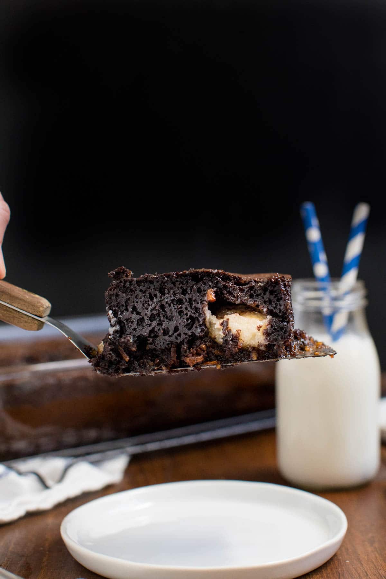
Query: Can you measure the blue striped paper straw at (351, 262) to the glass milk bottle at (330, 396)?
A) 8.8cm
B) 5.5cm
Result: A)
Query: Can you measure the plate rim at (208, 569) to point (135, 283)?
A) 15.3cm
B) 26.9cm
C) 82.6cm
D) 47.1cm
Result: A)
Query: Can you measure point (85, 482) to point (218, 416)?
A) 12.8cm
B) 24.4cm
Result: A)
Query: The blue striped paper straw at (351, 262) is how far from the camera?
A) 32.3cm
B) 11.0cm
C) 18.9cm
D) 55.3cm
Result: D)
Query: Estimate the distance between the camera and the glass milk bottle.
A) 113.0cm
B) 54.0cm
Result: B)
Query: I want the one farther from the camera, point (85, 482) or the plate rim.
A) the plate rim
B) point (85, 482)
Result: B)
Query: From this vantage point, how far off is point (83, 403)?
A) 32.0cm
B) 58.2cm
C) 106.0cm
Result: B)
